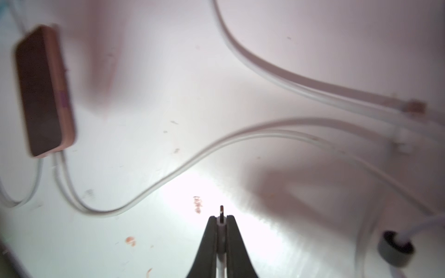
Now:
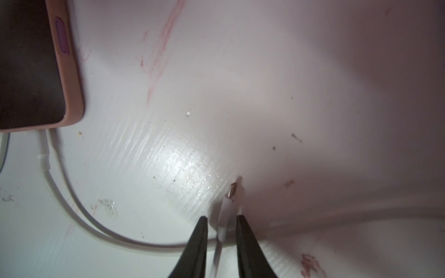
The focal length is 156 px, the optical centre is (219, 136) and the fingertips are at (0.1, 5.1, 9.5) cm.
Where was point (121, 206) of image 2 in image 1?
[97, 191]
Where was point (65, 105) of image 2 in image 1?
[64, 134]
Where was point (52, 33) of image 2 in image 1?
[55, 99]
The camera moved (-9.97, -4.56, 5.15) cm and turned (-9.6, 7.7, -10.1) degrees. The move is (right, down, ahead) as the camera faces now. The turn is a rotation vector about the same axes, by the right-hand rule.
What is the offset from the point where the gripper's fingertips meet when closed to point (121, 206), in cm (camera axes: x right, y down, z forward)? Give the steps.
Match in image 1: (97, 191)
Lens distortion: small
Corrected for the turn = (97, 191) rotated by (9.6, -7.7, 10.1) degrees = (58, 142)
Disparity in y = 142 − 206 = -64 px
Pixels from centre = 142 − 136 = 6 px
Depth = (focal length × move down − pixels from centre × move ahead) ÷ disparity = (156 × (-4.56) − 6 × 5.15) ÷ (-64) = (-711.36 − 30.9) ÷ (-64) = -742.26 ÷ (-64) = 11.6 cm
Right of the camera ≈ -7.3 cm
Down from the camera ≈ 4.9 cm
Offset = (right, down, depth) − fingertips = (-7.3, 4.9, 11.6) − (0.1, 5.1, 9.5) = (-7.4, -0.2, 2.1) cm
Between the fingers? no
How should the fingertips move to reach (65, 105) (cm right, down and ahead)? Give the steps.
Match in image 1: (64, 134)
Lens distortion: small
Corrected for the turn = (64, 134) rotated by (9.6, -7.7, 10.1) degrees = (15, 70)
Disparity in x = 15 − 65 = -50 px
Pixels from centre = 15 − 219 = -204 px
Depth = (focal length × move right − pixels from centre × move ahead) ÷ disparity = (156 × (-9.97) − (-204) × 5.15) ÷ (-50) = (-1555.32 − (-1050.6)) ÷ (-50) = -504.72 ÷ (-50) = 10.1 cm
Right of the camera = (x − centre x) × depth ÷ focal length = (65 − 219) × 10.1 ÷ 156 = -10.0 cm
Down from the camera = (y − centre y) × depth ÷ focal length = (105 − 136) × 10.1 ÷ 156 = -2.0 cm
Offset = (right, down, depth) − fingertips = (-10.0, -2.0, 10.1) − (0.1, 5.1, 9.5) = (-10.1, -7.1, 0.6) cm
Between the fingers? no
